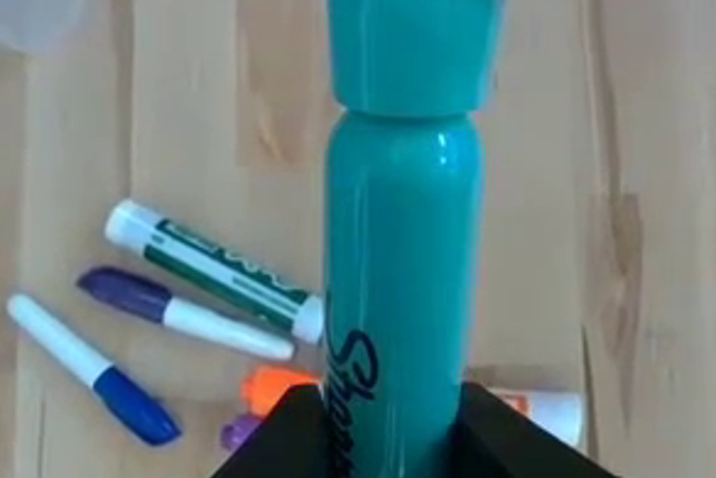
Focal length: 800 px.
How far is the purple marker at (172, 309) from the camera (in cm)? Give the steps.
Physical span ≈ 8.8 cm
Endpoints: (83, 274), (291, 357)
Apparent span = √((291 - 83)² + (357 - 274)²) = 224 px
Depth = focal length × physical span / apparent span = 800 × 8.8 / 224 = 31.4 cm
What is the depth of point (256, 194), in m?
0.32
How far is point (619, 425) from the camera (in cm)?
29.1
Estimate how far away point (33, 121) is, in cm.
33.0
